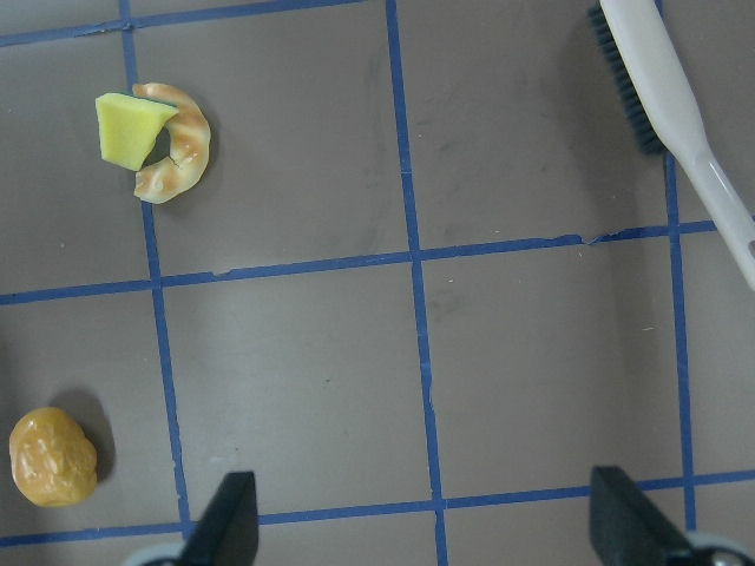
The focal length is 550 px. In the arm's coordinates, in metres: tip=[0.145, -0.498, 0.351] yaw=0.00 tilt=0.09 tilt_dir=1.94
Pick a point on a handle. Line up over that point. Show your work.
Handle: pixel (720, 197)
Going straight down, the gripper lands at: (407, 342)
Offset right in the picture ≈ 0.253 m
Offset up in the picture ≈ 0.122 m
Picture right, in the arm's axes = (cos(yaw), sin(yaw)) = (cos(0.00), sin(0.00)) = (1.000, 0.000)
Picture up, in the arm's axes = (-sin(yaw), cos(yaw)) = (0.000, 1.000)
Move = offset right × picture right + offset up × picture up = 0.253 × (1.000, 0.000) + 0.122 × (0.000, 1.000) = (0.253, 0.122) m
Goal = tip + move = (0.145, -0.498) + (0.253, 0.122) = (0.398, -0.376) m
Length of the move = √(0.253² + 0.122²) = 0.281 m
Lined up to begin with (within 0.02 m)? 0.281 ≥ 0.02, so no
